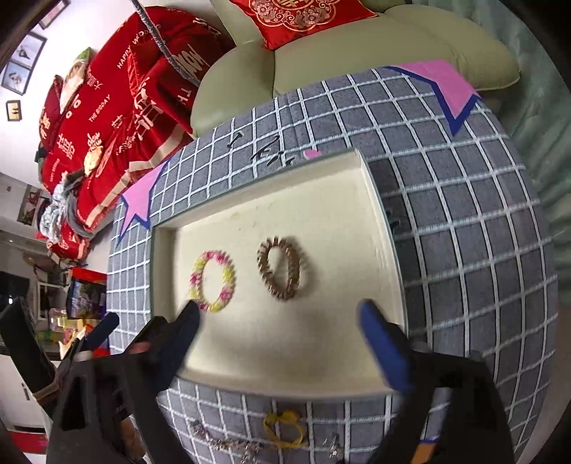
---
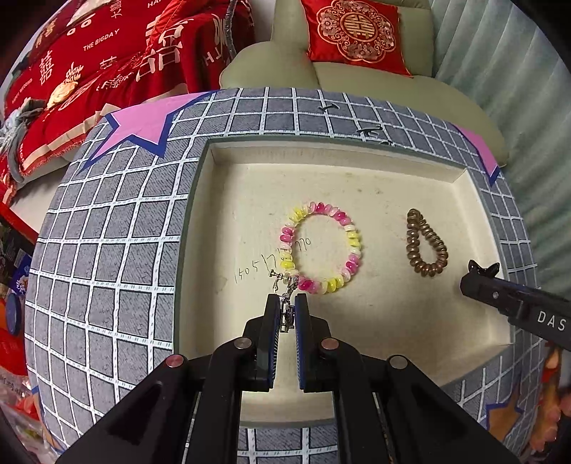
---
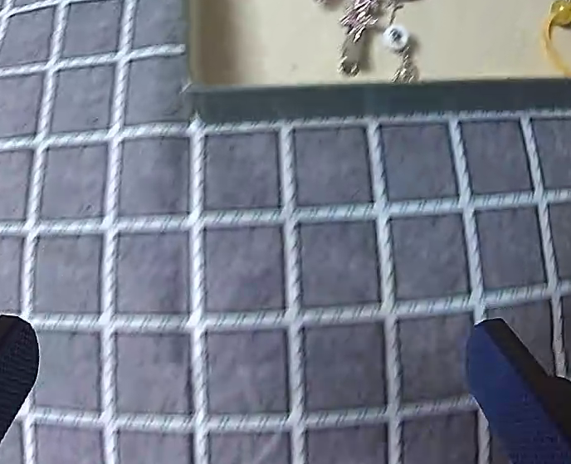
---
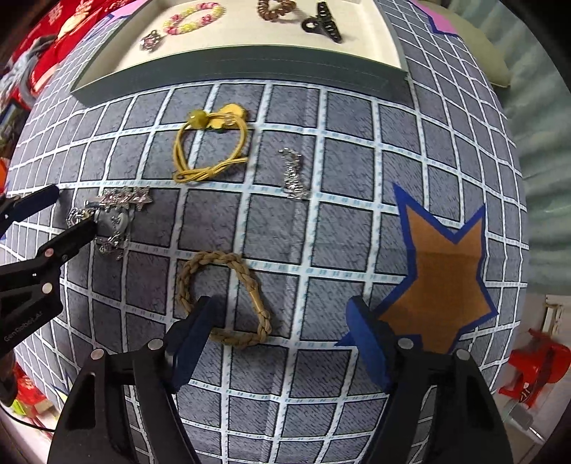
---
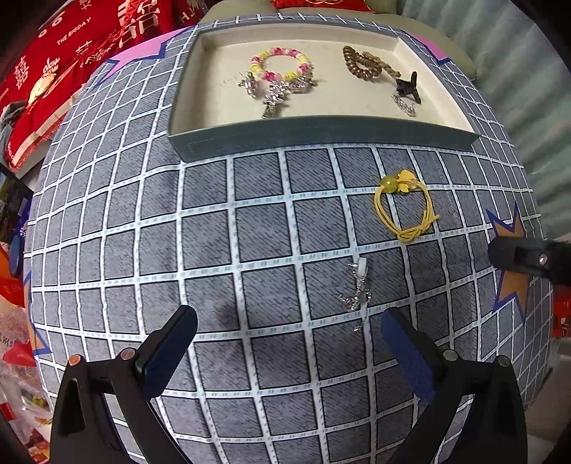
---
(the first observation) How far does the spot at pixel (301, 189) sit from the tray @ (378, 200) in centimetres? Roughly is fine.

9

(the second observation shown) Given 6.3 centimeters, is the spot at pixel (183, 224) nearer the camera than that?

Nope.

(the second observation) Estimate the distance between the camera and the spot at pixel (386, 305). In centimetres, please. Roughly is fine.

15

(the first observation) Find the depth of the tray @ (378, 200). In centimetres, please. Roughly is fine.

16

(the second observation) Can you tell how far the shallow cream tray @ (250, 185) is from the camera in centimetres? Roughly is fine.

18

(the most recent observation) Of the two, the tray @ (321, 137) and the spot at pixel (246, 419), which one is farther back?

tray @ (321, 137)

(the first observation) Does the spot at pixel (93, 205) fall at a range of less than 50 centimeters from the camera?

Nope.

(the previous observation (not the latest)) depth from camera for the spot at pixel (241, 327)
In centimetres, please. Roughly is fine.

12

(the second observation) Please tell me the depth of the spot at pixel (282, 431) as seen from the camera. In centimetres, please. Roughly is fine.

11

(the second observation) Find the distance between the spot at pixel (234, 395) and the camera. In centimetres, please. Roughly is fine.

5

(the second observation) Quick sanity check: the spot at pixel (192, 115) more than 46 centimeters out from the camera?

Nope.

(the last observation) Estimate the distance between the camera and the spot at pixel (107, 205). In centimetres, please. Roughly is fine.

14

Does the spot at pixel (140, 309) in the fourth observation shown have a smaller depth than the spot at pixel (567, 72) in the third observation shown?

Yep.

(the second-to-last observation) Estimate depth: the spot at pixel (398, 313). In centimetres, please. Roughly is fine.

12

